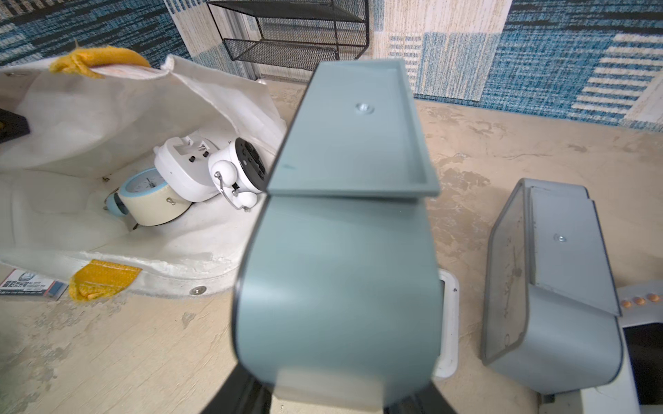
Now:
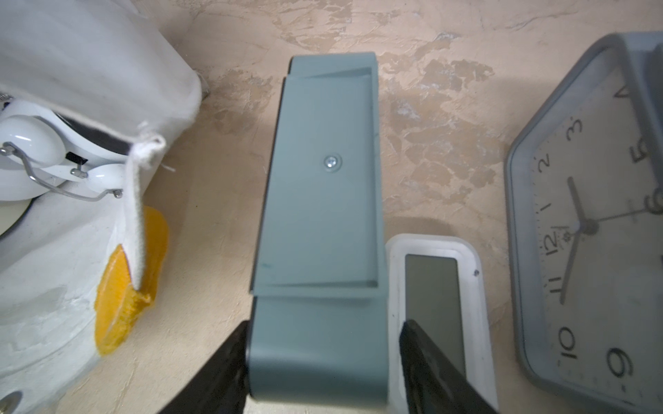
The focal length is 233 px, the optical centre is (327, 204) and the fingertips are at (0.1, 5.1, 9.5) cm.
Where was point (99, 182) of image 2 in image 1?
[241, 200]
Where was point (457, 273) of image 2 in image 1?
[444, 288]
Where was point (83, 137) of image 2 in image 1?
[245, 174]
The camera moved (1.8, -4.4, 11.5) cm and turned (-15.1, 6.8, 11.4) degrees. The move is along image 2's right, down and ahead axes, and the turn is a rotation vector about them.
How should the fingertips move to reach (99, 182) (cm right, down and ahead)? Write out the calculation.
In image 1: (241, 200)
Lens distortion: small
Without the rotation = (241, 200) rotated by (15.1, -6.8, -11.4) degrees = (199, 157)
Shift in x = 199 - 99 = 100 px
Pixels from centre = 199 - 327 = -128 px
Depth = (focal length * move right - pixels from centre * move ahead) / shift = (233 * 1.8 - (-128) * 11.5) / 100 = (419.4 - (-1472)) / 100 = 1891.4 / 100 = 18.9 cm
Right of the camera = (x - centre x) * depth / focal length = (99 - 327) * 18.9 / 233 = -18.5 cm
Down from the camera = (y - centre y) * depth / focal length = (182 - 204) * 18.9 / 233 = -1.8 cm
Offset = (right, down, depth) - fingertips = (-18.5, -1.8, 18.9) - (0.1, 5.1, 9.5) = (-18.6, -6.9, 9.4) cm
Would the fingertips close on that exact spot? no
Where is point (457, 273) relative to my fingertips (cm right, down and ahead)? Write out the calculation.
In image 1: (444, 288)
Lens distortion: small, but non-square pixels can throw off triangulation
Estimated depth: about 13.1 cm
Right of the camera: about 7.3 cm
Down from the camera: about 3.6 cm
Offset = (right, down, depth) - fingertips = (7.3, 3.6, 13.1) - (0.1, 5.1, 9.5) = (7.2, -1.5, 3.6) cm
Would the fingertips close on that exact spot? no
